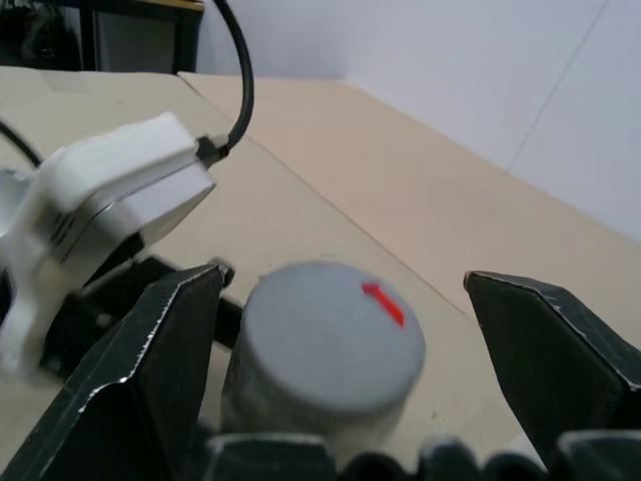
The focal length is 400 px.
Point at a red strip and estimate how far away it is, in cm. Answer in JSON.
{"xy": [373, 290], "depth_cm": 12.6}
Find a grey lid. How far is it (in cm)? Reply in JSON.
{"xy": [322, 338], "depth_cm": 10.9}
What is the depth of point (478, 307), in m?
0.100
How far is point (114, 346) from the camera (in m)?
0.062
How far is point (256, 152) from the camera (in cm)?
47.8
